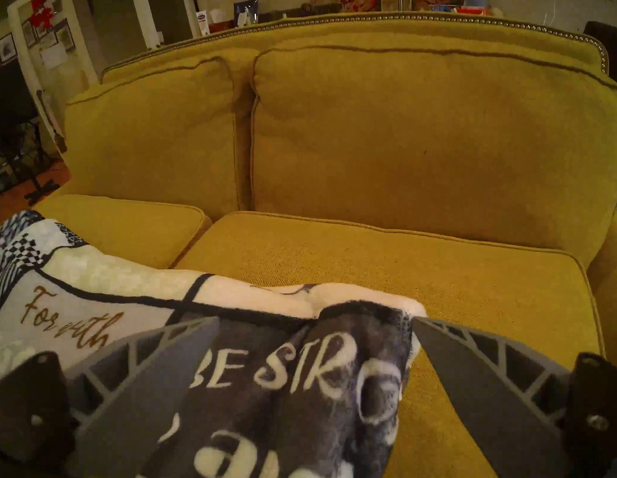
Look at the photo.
I want to know how far the surface at (x=330, y=300) is from the camera. Answer in a sentence. -> Its depth is about 19.4 centimetres.
If you stretched a string from the surface at (x=330, y=300) straight to the surface at (x=66, y=59), how long would it be? Tell me briefly. -> About 399.7 centimetres, straight-line.
Distance of the surface at (x=104, y=318) from the lens? Answer in a sentence. -> It's roughly 25.0 centimetres from the lens.
How much distance separates the camera from the surface at (x=580, y=349)? Tell me briefly. -> Around 24.2 centimetres.
Which one is farther, camera-wise: the surface at (x=135, y=414) or the surface at (x=66, y=59)? Answer in a sentence. -> It would be the surface at (x=66, y=59).
If you stretched a string from the surface at (x=495, y=424) straight to the surface at (x=104, y=318), how long would it be? Tell me briefly. -> Straight line: 30.3 centimetres.
